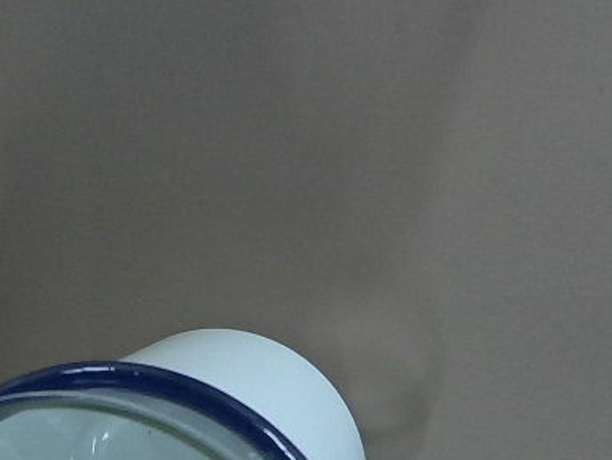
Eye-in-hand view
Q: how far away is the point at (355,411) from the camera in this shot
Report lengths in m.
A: 0.250 meters
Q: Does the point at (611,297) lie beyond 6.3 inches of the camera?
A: Yes
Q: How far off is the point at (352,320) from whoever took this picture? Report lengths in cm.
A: 24.9 centimeters
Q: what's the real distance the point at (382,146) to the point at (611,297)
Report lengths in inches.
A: 3.5 inches
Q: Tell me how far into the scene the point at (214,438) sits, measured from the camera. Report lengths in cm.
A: 16.0 centimeters
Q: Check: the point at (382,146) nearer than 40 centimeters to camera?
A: Yes
